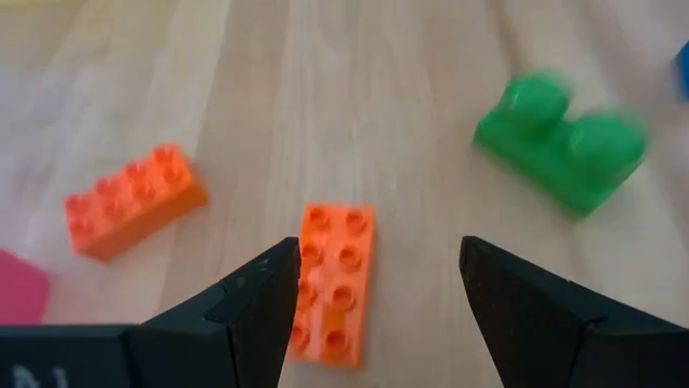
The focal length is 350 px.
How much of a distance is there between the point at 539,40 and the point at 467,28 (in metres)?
0.044

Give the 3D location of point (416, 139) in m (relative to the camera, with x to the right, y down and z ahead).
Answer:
(0.037, -0.032, 0.189)

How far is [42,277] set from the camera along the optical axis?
0.565ft

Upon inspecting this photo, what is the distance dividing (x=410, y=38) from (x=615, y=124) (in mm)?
134

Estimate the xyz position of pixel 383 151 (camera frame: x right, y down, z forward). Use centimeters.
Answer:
(2.0, -2.5, 18.8)

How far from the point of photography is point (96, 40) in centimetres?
27.4

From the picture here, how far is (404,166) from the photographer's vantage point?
182 mm

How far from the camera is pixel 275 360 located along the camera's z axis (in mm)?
84

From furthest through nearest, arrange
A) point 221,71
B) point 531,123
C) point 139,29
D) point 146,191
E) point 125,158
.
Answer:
point 139,29, point 221,71, point 125,158, point 146,191, point 531,123

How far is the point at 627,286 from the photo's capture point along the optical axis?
0.142 meters

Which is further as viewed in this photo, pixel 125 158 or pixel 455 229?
pixel 125 158

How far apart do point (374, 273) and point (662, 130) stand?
6.33 inches

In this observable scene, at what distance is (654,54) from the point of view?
0.639 ft

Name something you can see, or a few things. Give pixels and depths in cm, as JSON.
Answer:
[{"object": "orange block", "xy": [336, 282], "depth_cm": 13.8}]

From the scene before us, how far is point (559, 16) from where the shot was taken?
218 millimetres

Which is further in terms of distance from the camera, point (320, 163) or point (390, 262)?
point (320, 163)

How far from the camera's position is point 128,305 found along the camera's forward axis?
166mm

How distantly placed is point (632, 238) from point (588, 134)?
0.053 m
